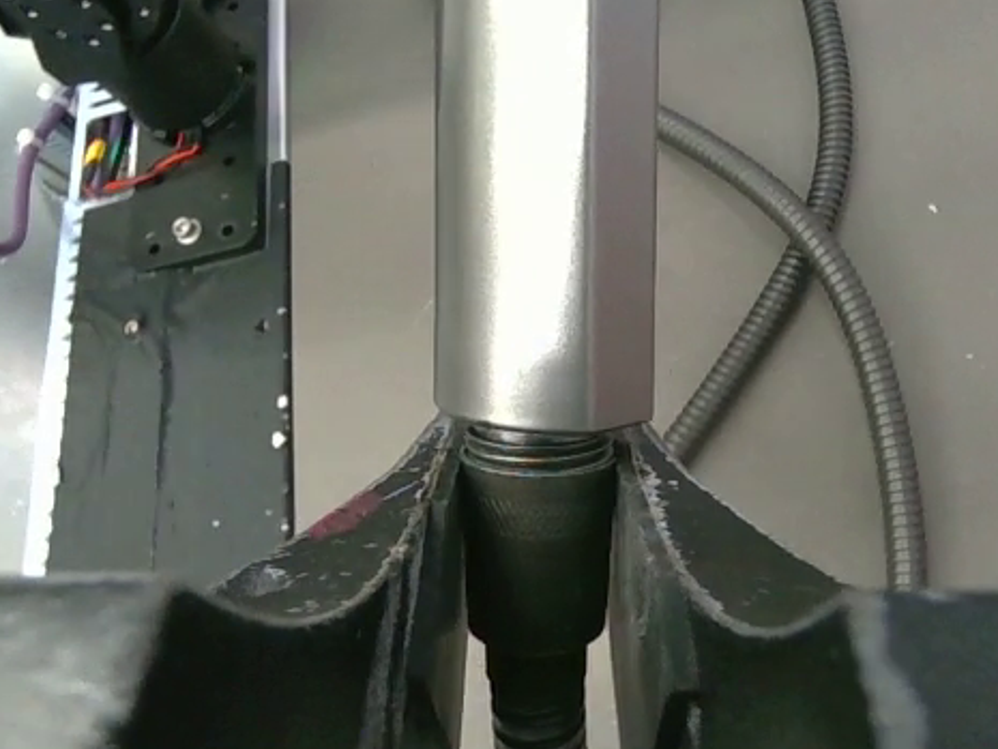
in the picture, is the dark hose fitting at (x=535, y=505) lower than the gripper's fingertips yes
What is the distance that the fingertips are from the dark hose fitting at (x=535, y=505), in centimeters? 3.6
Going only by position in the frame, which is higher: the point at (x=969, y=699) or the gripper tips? the gripper tips
